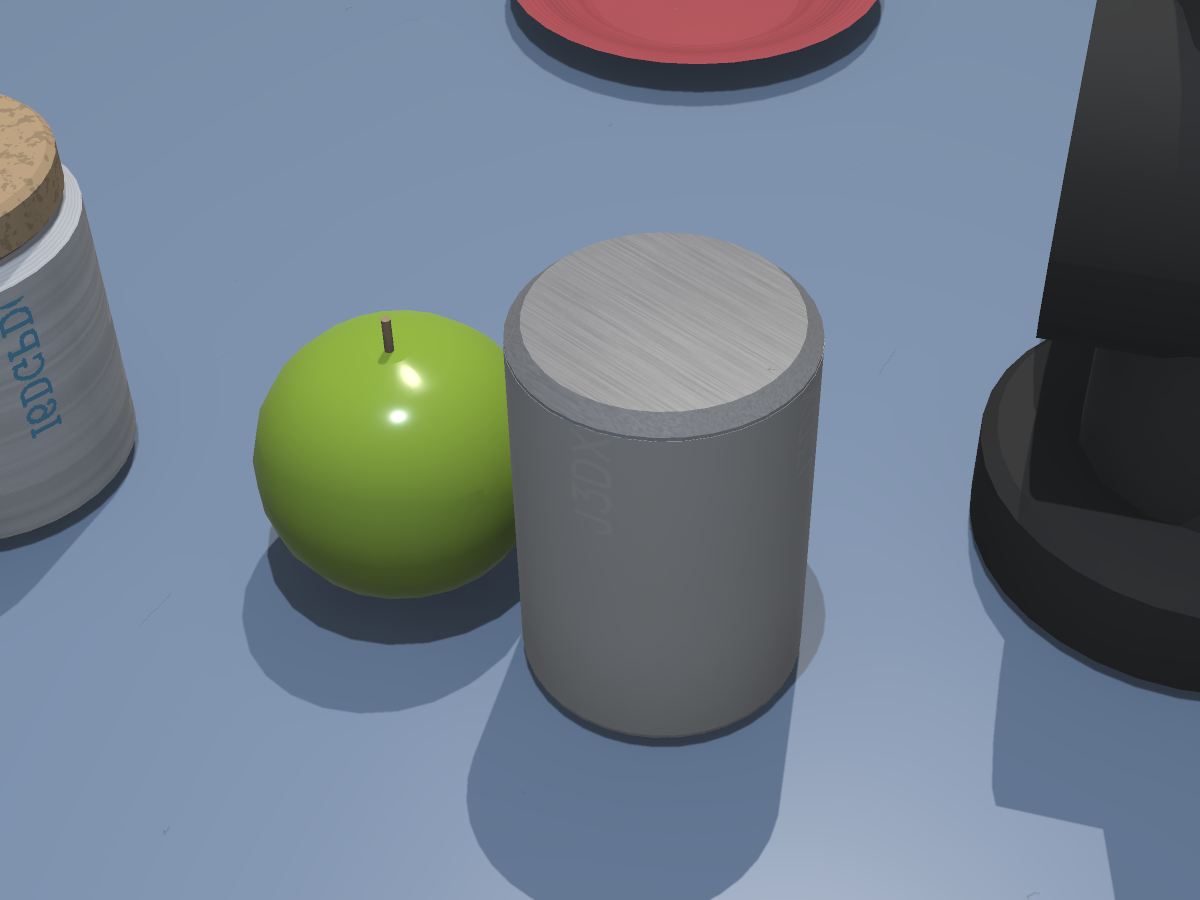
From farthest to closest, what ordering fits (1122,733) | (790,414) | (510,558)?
(510,558)
(1122,733)
(790,414)

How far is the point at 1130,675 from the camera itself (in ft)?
1.60

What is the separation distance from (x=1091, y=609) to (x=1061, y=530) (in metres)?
0.02

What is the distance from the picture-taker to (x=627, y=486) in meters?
0.42

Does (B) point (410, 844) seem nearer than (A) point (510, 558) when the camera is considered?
Yes

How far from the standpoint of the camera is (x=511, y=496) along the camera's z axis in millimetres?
486

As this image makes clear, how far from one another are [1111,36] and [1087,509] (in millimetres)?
130

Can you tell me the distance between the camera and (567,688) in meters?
0.48

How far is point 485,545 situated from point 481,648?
0.03 meters

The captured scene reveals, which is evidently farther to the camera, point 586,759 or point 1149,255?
point 586,759

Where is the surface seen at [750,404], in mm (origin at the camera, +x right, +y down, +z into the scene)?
(33, -10, 411)

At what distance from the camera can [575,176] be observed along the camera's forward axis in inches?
26.31

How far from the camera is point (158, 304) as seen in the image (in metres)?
0.62

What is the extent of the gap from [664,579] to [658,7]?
1.223ft

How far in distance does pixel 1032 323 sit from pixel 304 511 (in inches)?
9.96

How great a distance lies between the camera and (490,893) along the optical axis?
0.45 meters

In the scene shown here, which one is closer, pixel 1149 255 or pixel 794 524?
pixel 1149 255

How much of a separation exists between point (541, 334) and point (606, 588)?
0.205ft

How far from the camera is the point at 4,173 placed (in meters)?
0.49

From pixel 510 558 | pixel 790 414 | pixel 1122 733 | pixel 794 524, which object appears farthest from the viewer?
pixel 510 558

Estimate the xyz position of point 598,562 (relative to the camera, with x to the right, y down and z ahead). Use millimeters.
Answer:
(0, 26, 438)

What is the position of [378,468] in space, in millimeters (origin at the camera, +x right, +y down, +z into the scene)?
(-55, 5, 469)

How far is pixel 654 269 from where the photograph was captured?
44.5 centimetres
